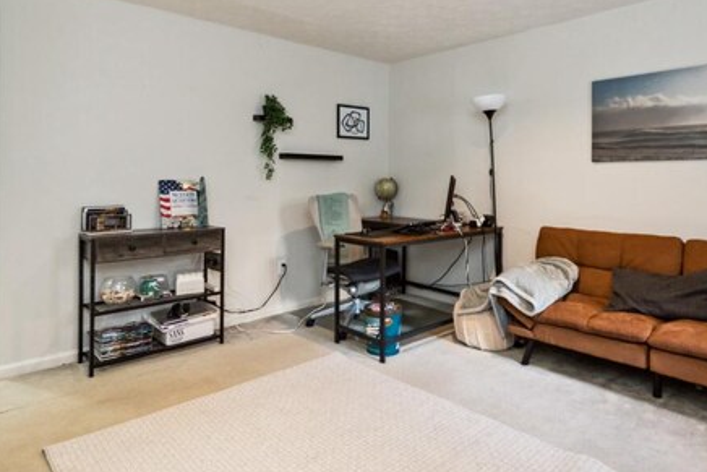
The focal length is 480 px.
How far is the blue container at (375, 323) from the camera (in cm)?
325.2
